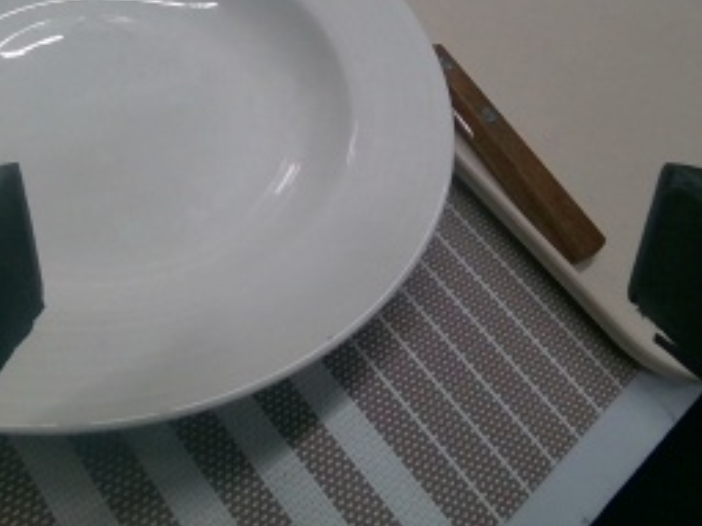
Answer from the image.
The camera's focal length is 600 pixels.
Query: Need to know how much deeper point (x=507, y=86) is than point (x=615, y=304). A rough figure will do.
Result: 4 centimetres
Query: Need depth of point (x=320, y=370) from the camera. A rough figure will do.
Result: 17 centimetres
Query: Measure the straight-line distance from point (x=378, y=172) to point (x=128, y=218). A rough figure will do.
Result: 8 centimetres
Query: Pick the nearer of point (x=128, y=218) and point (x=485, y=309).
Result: point (x=128, y=218)
